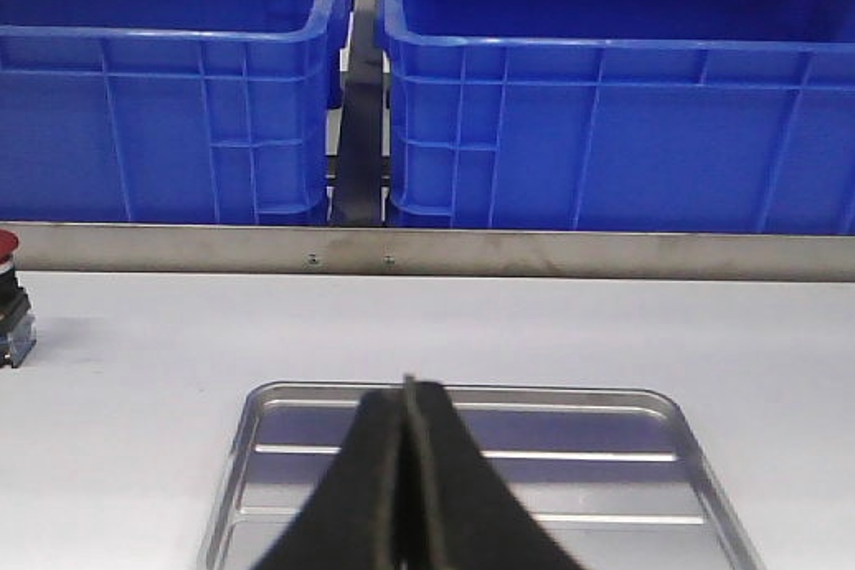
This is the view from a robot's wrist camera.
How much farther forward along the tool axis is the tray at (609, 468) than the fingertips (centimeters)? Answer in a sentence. Along the tool axis, the tray at (609, 468) sits beyond the tool tip by 24.3cm.
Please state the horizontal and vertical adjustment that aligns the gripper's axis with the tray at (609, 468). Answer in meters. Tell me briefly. It's 0.105m right and 0.185m down.
